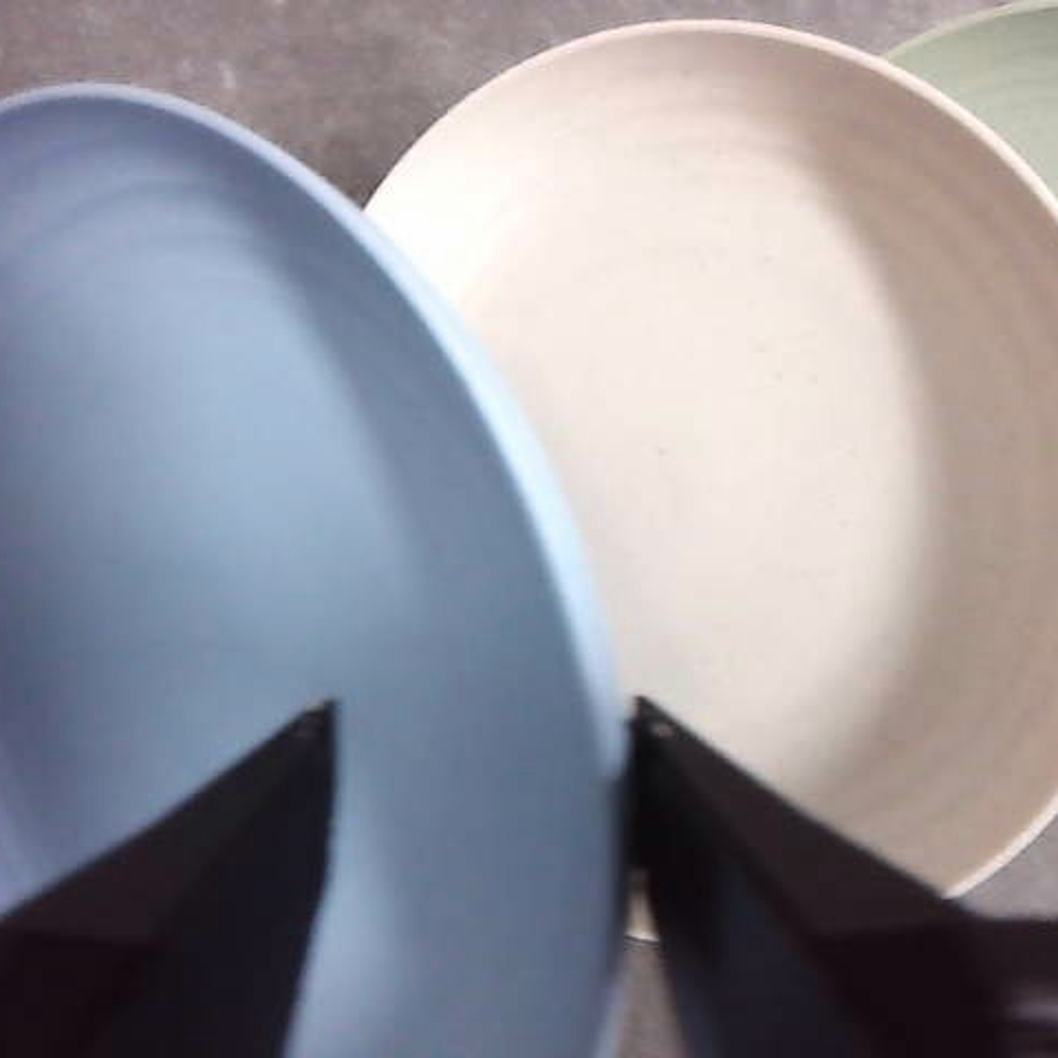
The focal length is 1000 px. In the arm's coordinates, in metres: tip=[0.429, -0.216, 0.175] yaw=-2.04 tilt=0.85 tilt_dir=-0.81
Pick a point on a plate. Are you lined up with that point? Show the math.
Plate: pixel (814, 351)
Spot straight below the gripper: (442, 757)
Gap right in the image ≈ 0.087 m
Gap up in the image ≈ 0.097 m
Image right, in the arm's axes = (cos(yaw), sin(yaw)) = (cos(-2.04), sin(-2.04)) = (-0.452, -0.892)
Image up, in the arm's axes = (-sin(yaw), cos(yaw)) = (0.892, -0.452)
Move = gap right × image right + gap up × image up = 0.087 × (-0.452, -0.892) + 0.097 × (0.892, -0.452) = (0.047, -0.121) m
New position = tip + move = (0.429, -0.216) + (0.047, -0.121) = (0.476, -0.337) m
Length of the move = √(0.047² + (-0.121)²) = 0.130 m
Lined up (within 0.02 m)? 0.130 ≥ 0.02, so no
